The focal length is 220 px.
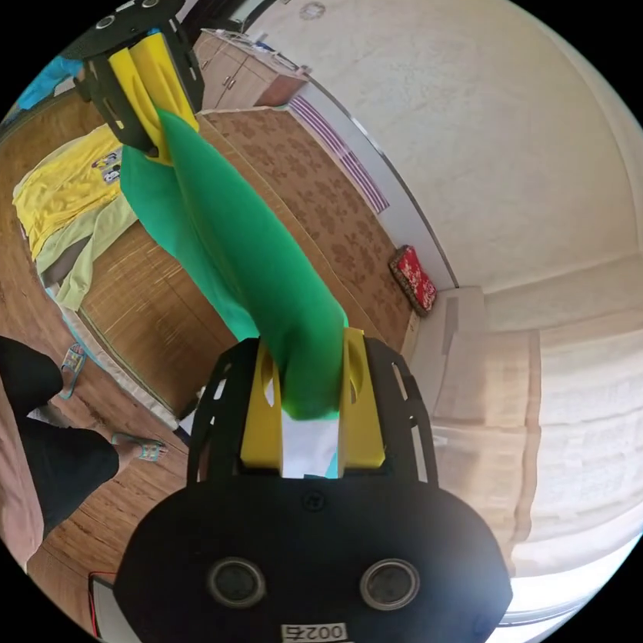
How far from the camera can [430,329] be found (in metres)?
1.921

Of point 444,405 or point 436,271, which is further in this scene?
point 436,271

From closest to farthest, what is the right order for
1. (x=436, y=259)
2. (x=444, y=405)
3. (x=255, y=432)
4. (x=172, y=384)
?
(x=255, y=432), (x=172, y=384), (x=444, y=405), (x=436, y=259)

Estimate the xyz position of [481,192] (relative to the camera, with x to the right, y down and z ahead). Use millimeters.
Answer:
(1466, -1200, 1479)

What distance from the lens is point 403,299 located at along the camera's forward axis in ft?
6.493

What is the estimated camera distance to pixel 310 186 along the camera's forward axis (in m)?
1.494

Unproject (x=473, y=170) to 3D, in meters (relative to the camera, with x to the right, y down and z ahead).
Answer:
(1.359, -1.367, 1.389)

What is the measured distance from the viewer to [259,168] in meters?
1.205

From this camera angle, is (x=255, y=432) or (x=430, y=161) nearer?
(x=255, y=432)

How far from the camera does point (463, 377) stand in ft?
4.470

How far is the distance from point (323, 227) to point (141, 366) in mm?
1356

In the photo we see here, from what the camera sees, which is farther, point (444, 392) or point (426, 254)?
point (426, 254)

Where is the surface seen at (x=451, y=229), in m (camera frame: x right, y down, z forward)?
(1.298, -0.927, 1.840)

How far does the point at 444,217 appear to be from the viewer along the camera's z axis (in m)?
1.802

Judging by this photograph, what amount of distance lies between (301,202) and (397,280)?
1127mm

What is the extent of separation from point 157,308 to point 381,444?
2.933 ft

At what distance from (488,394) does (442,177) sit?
6.121 feet

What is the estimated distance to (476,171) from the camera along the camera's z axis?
138.5cm

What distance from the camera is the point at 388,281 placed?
1.879 meters

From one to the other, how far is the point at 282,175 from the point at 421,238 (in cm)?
149.2

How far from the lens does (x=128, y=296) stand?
23.91 inches

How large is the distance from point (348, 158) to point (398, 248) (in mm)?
1067

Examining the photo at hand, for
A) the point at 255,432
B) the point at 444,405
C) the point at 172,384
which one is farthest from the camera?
the point at 444,405
